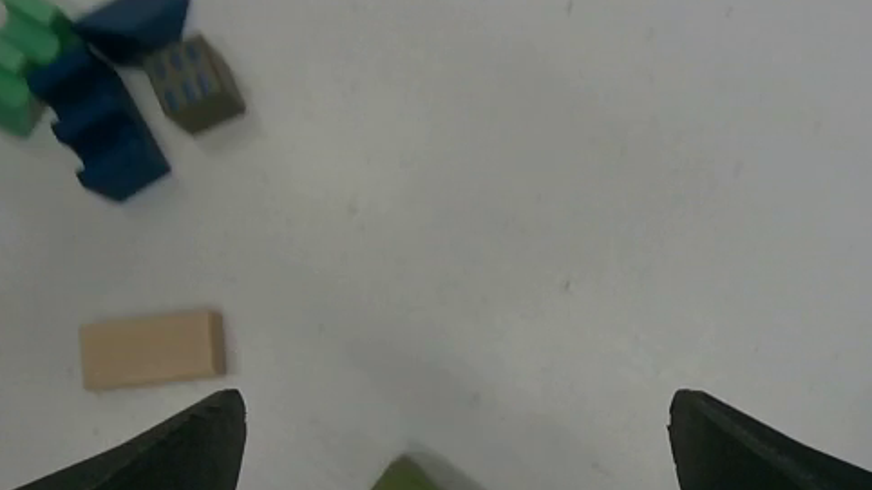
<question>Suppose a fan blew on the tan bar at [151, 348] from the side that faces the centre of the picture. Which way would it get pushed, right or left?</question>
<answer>Left.</answer>
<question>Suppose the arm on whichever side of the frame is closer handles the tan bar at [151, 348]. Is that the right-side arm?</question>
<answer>No.</answer>
